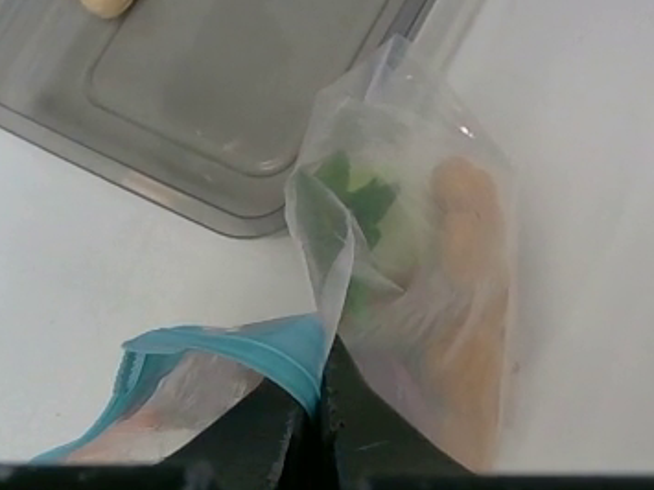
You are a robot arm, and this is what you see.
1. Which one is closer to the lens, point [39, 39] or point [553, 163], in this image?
Point [553, 163]
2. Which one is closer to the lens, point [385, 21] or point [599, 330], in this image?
Point [599, 330]
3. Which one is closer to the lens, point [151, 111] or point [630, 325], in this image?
Point [630, 325]
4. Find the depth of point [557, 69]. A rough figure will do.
49 cm
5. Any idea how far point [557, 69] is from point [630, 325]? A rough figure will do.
18 cm
